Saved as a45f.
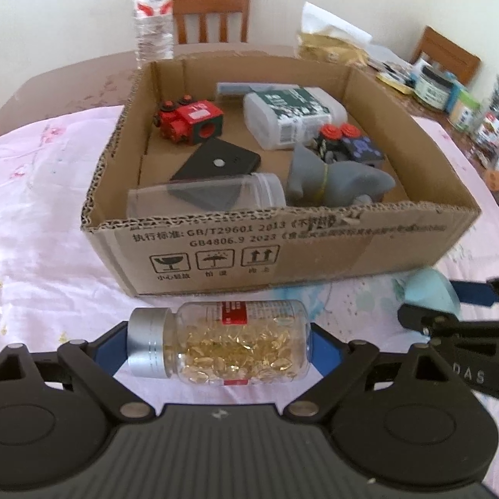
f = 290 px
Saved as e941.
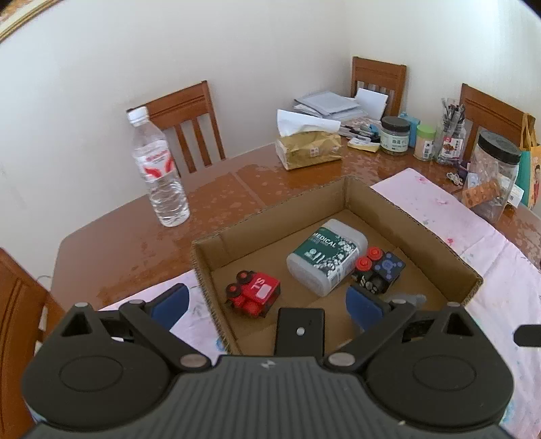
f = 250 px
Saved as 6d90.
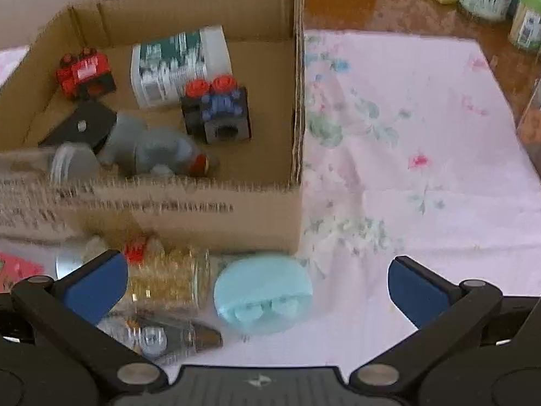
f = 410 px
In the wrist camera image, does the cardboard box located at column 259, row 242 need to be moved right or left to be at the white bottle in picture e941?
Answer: Left
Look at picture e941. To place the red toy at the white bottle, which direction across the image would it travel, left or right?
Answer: Left
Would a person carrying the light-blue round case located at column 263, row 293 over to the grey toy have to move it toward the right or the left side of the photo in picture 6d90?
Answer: Left
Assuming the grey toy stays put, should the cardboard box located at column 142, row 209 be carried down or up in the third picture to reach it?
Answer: Up
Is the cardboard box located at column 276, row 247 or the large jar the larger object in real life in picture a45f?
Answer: The cardboard box
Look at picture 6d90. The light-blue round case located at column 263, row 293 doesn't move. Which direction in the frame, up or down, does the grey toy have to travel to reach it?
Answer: Down
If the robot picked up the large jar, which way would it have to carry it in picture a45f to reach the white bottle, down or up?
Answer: Up
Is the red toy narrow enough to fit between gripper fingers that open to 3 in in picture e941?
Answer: Yes
